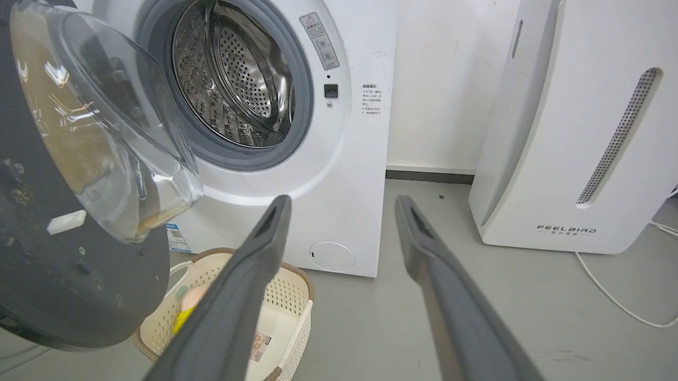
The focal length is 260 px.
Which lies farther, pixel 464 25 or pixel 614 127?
pixel 464 25

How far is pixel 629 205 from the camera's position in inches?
22.59

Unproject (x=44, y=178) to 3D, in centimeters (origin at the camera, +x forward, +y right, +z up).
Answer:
(17.0, -20.2, 0.6)

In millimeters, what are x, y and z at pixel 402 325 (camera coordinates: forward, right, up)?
(578, 146, -313)

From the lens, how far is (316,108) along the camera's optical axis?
449mm

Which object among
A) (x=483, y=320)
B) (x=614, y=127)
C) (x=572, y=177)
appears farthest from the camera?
(x=572, y=177)

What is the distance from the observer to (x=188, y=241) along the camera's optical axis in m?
0.71

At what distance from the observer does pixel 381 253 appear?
0.75 meters

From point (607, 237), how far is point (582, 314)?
22.4 cm

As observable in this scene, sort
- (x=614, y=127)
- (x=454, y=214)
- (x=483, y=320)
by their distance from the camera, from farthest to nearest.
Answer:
(x=454, y=214) → (x=614, y=127) → (x=483, y=320)

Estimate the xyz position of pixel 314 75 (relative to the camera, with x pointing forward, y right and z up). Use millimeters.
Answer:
(420, -37, 180)

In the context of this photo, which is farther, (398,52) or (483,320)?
(398,52)

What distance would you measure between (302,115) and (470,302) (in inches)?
17.00

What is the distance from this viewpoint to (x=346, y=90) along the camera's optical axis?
41.9cm

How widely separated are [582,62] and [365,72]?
1.313 feet

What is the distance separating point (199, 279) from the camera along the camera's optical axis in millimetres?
570

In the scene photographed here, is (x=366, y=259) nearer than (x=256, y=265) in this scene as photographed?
No

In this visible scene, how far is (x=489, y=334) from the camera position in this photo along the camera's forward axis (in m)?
0.06

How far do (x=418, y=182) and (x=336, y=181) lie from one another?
2.058 ft

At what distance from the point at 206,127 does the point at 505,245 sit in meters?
0.85

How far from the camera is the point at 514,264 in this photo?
69.4cm

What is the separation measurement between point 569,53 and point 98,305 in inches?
28.37

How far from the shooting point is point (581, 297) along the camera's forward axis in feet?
1.97
